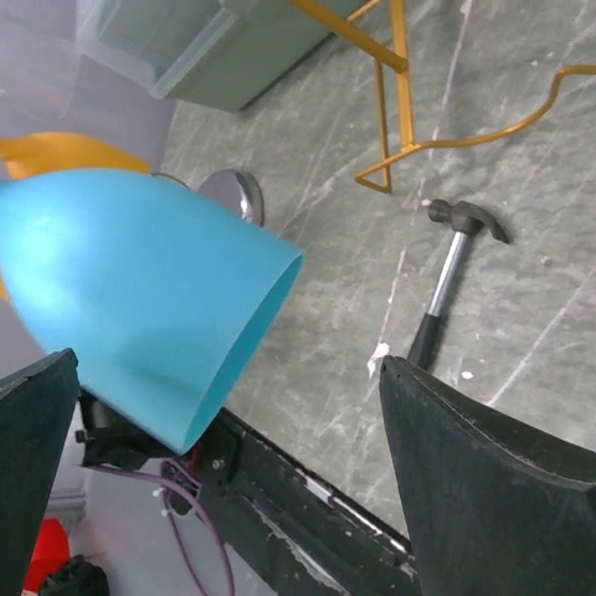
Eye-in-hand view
the small hammer side-to-side offset from the jaws: Right by 6 inches.
forward end effector travel left to the small hammer: 8 inches.
